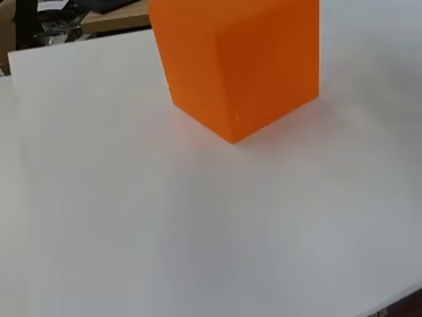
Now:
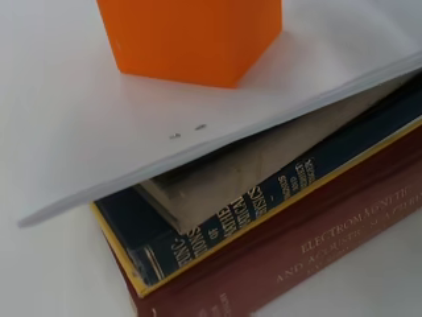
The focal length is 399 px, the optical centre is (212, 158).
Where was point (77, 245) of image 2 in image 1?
out of view
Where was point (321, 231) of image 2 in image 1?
out of view
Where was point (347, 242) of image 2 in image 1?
out of view
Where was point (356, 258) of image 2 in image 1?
out of view
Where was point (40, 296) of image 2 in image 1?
out of view
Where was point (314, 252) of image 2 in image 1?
out of view
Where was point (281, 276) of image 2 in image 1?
out of view
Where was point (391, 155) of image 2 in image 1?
out of view
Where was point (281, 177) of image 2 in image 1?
out of view
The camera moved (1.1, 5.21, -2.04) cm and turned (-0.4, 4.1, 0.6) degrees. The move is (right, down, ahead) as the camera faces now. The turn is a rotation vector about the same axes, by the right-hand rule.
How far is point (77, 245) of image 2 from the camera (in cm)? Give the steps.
Same point in image 1: out of view, so can't triangulate
Depth ≈ 27.1 cm
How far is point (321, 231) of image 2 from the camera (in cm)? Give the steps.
Same point in image 1: out of view, so can't triangulate
Depth ≈ 20.6 cm
